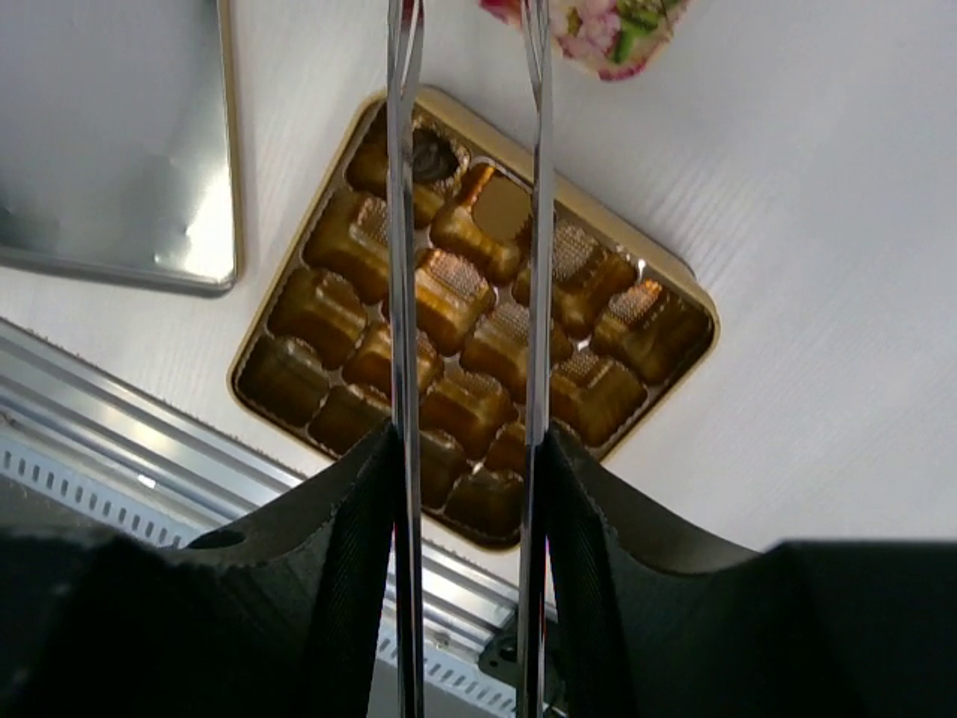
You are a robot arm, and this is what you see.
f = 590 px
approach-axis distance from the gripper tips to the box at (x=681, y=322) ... 110mm
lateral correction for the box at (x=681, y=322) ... Right
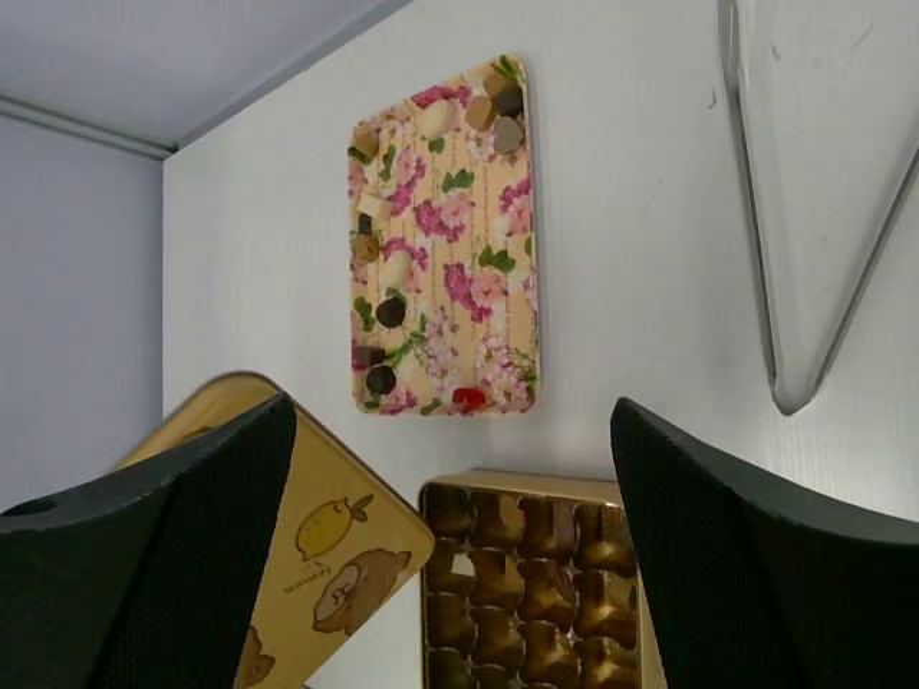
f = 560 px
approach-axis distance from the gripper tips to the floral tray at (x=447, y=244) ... 307mm
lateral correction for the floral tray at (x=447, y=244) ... Left
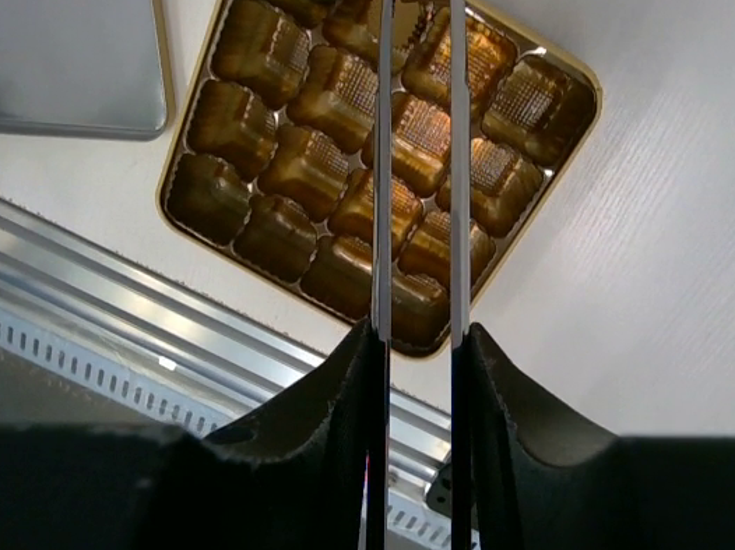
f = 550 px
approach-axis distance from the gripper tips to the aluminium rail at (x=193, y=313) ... 142mm
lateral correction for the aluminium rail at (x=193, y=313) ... Left
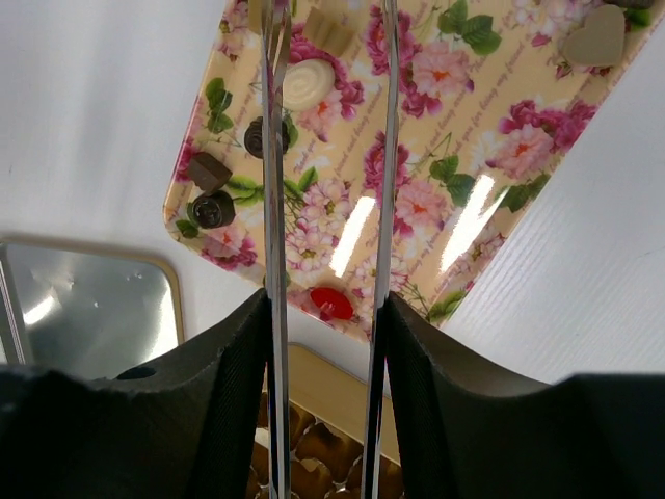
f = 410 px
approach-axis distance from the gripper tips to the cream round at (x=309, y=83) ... 151mm
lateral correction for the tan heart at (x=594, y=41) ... Right
